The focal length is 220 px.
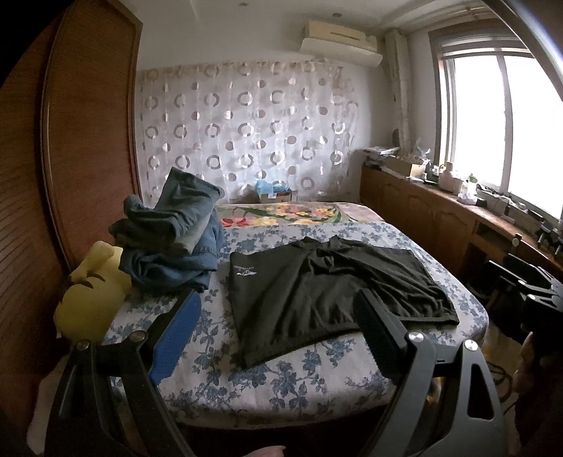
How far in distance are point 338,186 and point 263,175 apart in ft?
2.60

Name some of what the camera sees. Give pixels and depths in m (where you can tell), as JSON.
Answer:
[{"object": "blue-flowered bed sheet", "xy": [281, 379], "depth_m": 0.215}, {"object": "yellow plush toy", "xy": [92, 303]}, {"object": "wooden wardrobe", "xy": [87, 141]}, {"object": "cluttered wooden cabinet", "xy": [439, 217], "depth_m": 1.232}]

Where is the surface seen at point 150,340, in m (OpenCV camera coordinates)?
(-0.047, 0.038, 0.065)

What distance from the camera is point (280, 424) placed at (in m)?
0.16

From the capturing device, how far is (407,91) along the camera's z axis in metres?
1.55

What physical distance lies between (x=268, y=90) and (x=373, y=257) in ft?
6.34

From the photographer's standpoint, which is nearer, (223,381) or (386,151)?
(223,381)

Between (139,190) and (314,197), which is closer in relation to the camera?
(139,190)

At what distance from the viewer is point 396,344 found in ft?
0.21

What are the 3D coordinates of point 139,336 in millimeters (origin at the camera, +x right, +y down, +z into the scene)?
(-52, 38, 65)

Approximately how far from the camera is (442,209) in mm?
1197

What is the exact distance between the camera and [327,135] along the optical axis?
1963 millimetres

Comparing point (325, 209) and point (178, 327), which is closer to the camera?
point (178, 327)

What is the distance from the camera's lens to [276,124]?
1.88 m

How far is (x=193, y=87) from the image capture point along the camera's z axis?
1.59 meters

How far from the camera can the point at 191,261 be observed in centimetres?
32.1

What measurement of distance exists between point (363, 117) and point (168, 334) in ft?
8.12

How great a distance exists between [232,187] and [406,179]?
1612mm
